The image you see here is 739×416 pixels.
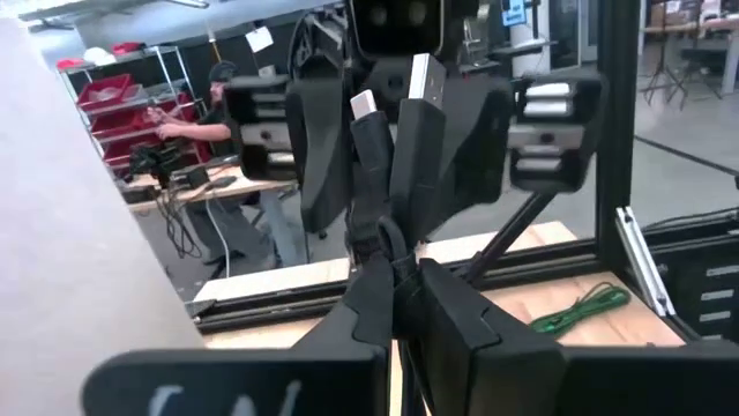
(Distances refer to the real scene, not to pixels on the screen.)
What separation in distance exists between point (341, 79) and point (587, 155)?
120 millimetres

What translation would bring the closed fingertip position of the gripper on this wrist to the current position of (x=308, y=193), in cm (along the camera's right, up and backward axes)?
(-3.3, 2.5, -2.5)

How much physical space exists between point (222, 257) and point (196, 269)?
38.8 centimetres

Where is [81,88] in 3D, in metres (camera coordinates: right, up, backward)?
(-3.441, 1.453, -4.368)

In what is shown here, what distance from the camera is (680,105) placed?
157.67 inches

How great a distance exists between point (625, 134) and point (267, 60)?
3902mm

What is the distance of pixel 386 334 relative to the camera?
64 mm

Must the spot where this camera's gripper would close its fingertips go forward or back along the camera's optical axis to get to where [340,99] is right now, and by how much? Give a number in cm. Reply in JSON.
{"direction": "forward", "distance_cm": 6.2}

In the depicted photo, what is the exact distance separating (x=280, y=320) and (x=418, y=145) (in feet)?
1.95

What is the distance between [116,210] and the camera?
0.427ft

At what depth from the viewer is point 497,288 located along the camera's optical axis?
23.75 inches

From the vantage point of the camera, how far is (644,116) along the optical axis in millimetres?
3940

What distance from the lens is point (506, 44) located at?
3.65m

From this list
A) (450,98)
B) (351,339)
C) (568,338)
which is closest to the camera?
(351,339)

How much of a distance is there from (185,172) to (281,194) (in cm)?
51.2

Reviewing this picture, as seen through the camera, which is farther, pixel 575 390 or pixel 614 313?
pixel 614 313

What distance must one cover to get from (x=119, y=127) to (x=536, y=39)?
4442 millimetres

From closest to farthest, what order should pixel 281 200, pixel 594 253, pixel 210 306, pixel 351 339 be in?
pixel 351 339
pixel 594 253
pixel 210 306
pixel 281 200

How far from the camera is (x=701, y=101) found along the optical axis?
4036mm

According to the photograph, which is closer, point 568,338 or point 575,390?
point 575,390

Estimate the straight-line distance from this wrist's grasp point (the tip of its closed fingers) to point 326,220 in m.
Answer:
0.04

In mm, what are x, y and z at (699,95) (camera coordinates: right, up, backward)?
(3666, 1302, -4151)

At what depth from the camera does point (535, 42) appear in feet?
11.60

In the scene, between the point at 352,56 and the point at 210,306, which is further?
the point at 210,306

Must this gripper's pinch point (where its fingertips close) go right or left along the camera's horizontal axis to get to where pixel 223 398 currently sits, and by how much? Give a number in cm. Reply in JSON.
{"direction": "left", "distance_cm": 2.5}

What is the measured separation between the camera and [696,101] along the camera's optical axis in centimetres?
406.1

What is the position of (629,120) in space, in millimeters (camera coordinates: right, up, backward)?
(339, 120, -488)
